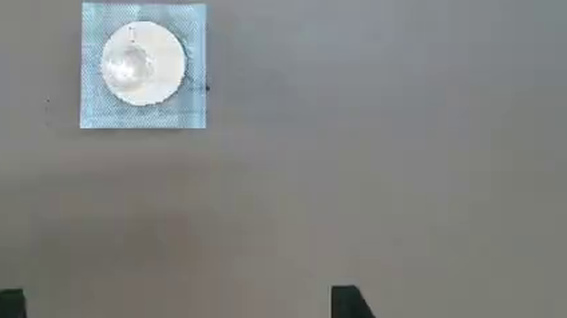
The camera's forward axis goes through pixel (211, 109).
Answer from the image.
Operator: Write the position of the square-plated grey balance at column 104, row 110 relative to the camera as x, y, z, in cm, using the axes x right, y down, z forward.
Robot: -10.7, 0.1, 52.1
